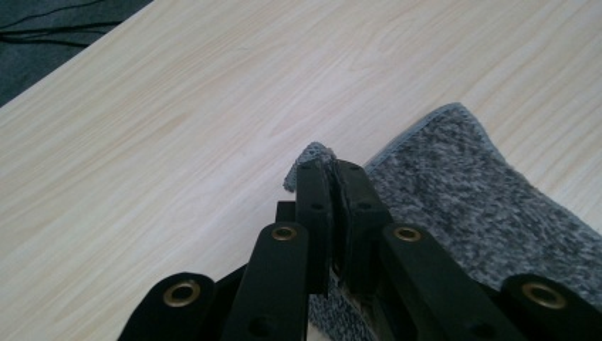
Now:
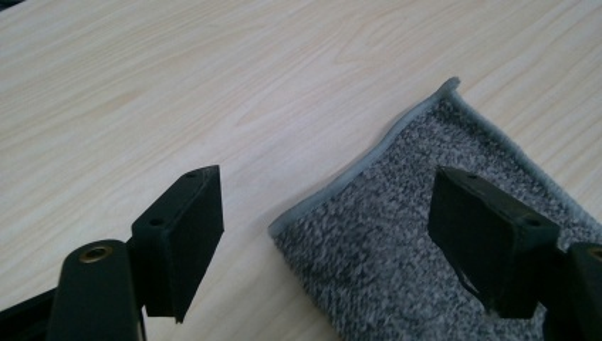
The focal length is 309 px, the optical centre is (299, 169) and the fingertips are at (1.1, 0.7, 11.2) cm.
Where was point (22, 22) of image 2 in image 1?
[88, 65]
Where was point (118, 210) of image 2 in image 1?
[183, 215]
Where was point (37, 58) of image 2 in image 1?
[104, 95]
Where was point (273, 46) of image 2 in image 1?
[295, 61]
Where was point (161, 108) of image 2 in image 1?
[206, 127]
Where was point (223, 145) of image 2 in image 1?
[261, 154]
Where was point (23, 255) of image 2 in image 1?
[116, 255]
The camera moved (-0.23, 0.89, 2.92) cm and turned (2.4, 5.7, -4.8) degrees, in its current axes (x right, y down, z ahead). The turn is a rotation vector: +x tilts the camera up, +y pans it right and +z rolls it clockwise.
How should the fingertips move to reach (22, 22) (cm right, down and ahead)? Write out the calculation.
In image 1: (88, 65)
Lens distortion: small
Without the rotation = (88, 65) rotated by (-2.4, -5.7, 4.8) degrees = (53, 52)
Shift in x = 53 - 22 = 31 px
Pixels from centre = 53 - 299 = -246 px
Depth = (focal length · move right - pixels from centre · move ahead) / shift = (309 · (-0.23) - (-246) · 2.92) / 31 = (-71.07 - (-718.32)) / 31 = 647.25 / 31 = 20.9 cm
Right of the camera ≈ -18.9 cm
Down from the camera ≈ -10.1 cm
From the fingertips = (right, down, depth) - fingertips = (-18.9, -10.1, 20.9) - (1.1, 0.7, 11.2) = (-20.0, -10.8, 9.7) cm
Would closing now pinch that exact spot? no
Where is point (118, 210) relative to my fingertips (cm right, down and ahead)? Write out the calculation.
In image 1: (183, 215)
Lens distortion: small
Without the rotation = (183, 215) rotated by (-2.4, -5.7, 4.8) degrees = (141, 219)
Shift in x = 141 - 118 = 23 px
Pixels from centre = 141 - 299 = -158 px
Depth = (focal length · move right - pixels from centre · move ahead) / shift = (309 · (-0.23) - (-158) · 2.92) / 23 = (-71.07 - (-461.36)) / 23 = 390.29 / 23 = 17.0 cm
Right of the camera = (x - centre x) · depth / focal length = (118 - 299) · 17.0 / 309 = -10.0 cm
Down from the camera = (y - centre y) · depth / focal length = (210 - 169) · 17.0 / 309 = 2.3 cm
From the fingertips = (right, down, depth) - fingertips = (-10.0, 2.3, 17.0) - (1.1, 0.7, 11.2) = (-11.1, 1.6, 5.8) cm
Would closing now pinch that exact spot? no
